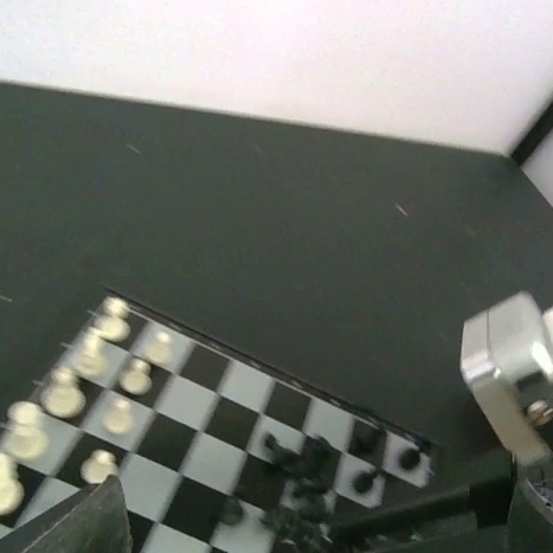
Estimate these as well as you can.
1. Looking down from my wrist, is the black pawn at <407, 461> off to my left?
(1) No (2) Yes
1
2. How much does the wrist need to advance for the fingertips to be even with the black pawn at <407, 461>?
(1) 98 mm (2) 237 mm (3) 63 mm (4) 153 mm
2
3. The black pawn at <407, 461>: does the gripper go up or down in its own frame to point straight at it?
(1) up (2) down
2
